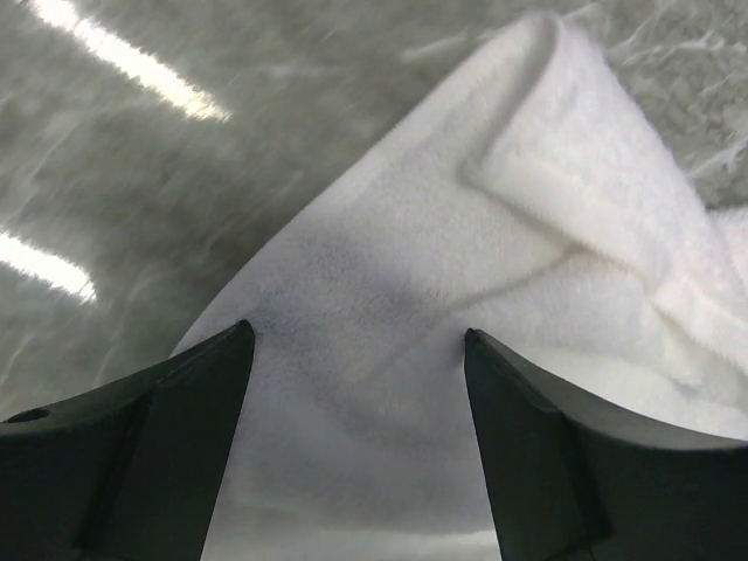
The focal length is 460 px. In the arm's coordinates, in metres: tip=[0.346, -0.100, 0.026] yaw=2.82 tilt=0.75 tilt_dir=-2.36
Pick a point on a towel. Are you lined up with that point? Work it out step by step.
Towel: at (526, 213)
Where the gripper would land if lowered straight down: (338, 323)
Offset right in the picture ≈ 0.073 m
Offset up in the picture ≈ 0.039 m
Picture right, in the arm's axes = (cos(yaw), sin(yaw)) = (cos(2.82), sin(2.82)) = (-0.949, 0.316)
Picture up, in the arm's axes = (-sin(yaw), cos(yaw)) = (-0.316, -0.949)
Move = offset right × picture right + offset up × picture up = 0.073 × (-0.949, 0.316) + 0.039 × (-0.316, -0.949) = (-0.082, -0.014) m
New position = tip + move = (0.346, -0.100) + (-0.082, -0.014) = (0.264, -0.114) m
Length of the move = √((-0.082)² + (-0.014)²) = 0.083 m
Lined up (within 0.02 m)? 0.083 ≥ 0.02, so no
